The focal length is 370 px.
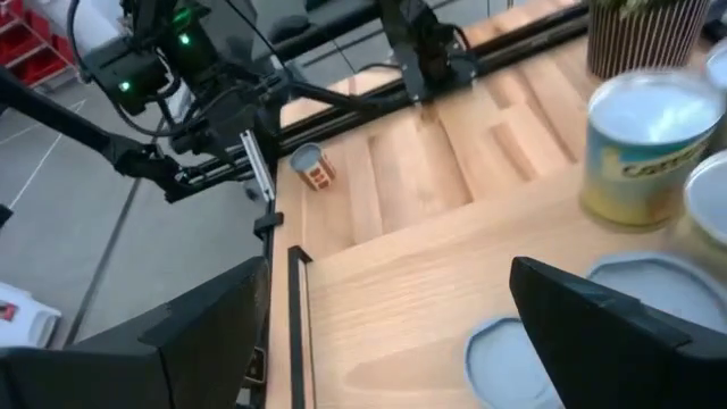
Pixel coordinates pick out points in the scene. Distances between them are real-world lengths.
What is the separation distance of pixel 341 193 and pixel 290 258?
0.294 metres

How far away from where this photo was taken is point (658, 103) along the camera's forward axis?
22.9cm

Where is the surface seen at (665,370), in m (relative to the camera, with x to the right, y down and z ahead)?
(0.050, 0.027, 0.059)

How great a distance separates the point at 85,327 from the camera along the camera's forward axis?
1938 mm

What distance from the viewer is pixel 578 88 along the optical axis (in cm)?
57.4

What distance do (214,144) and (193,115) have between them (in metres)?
0.045

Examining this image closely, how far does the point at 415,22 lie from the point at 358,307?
0.478 metres

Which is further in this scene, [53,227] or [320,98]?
[53,227]

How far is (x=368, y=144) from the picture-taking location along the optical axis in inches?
26.99

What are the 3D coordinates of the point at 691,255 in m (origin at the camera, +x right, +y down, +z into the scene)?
(0.178, 0.026, 0.196)

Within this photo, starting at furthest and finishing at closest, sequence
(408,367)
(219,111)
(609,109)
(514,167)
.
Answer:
(514,167) → (219,111) → (408,367) → (609,109)

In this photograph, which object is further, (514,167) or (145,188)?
(145,188)

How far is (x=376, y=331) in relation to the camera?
313 mm

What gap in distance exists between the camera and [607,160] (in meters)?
0.245

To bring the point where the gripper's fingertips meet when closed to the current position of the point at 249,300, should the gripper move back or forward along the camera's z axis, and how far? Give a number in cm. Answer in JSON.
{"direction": "back", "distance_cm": 2.0}

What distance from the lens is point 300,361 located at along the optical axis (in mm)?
288

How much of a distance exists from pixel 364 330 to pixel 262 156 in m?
0.510

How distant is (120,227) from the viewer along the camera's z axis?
2403 millimetres

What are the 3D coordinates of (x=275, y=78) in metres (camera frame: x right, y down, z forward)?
(-0.115, -0.173, 0.498)

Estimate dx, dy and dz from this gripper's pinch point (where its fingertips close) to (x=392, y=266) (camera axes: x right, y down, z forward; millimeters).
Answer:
(19, 38, 236)

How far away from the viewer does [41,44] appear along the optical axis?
75.01 inches

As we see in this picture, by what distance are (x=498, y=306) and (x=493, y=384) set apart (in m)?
0.070

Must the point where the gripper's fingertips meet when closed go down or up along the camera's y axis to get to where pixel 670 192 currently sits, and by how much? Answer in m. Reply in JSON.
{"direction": "up", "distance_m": 0.028}

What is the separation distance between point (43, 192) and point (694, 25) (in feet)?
13.893

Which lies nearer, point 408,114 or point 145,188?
point 408,114

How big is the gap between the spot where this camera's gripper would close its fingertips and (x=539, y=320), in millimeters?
40

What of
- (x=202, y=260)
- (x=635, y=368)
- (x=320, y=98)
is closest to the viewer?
(x=635, y=368)
